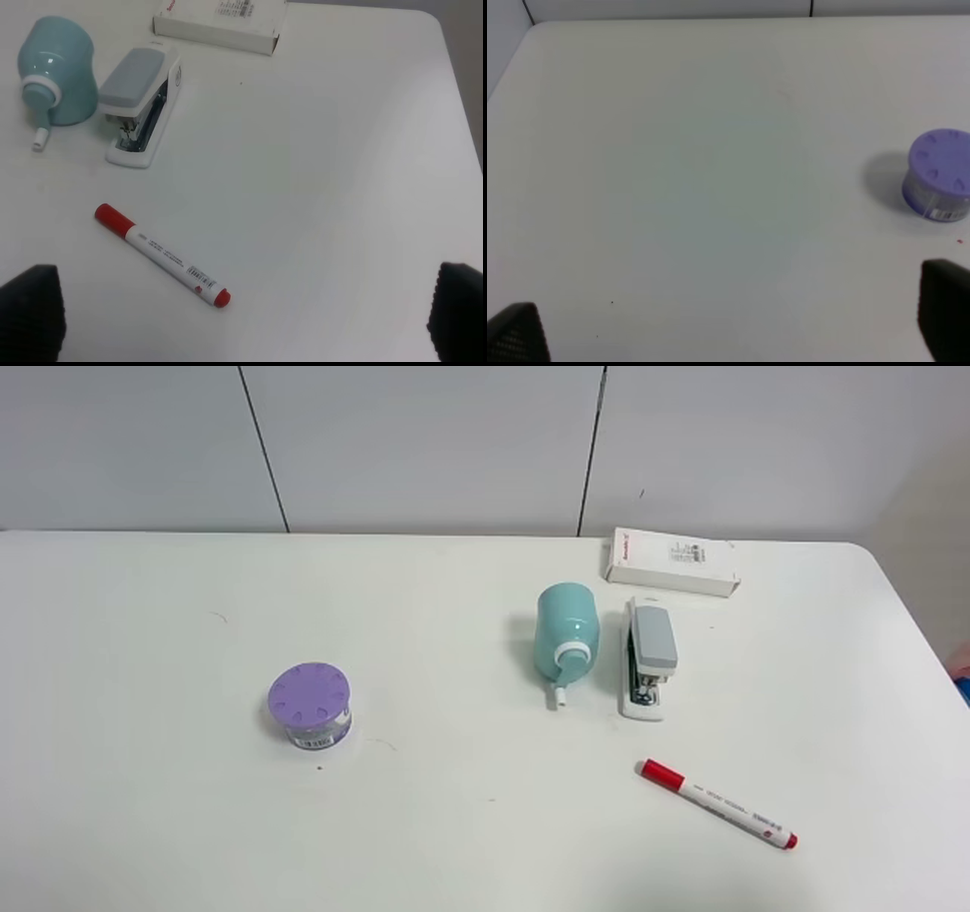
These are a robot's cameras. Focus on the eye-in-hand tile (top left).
Input: How far in the gripper's pointing direction does the sharpener at pixel (57, 68) lie beyond the fingertips?
A. 36 in
B. 13 in
C. 22 in
D. 8 in
Output: B. 13 in
Input: Side offset from my fingertips to the sharpener at pixel (57, 68)?
A. right by 6 in
B. left by 6 in
Output: B. left by 6 in
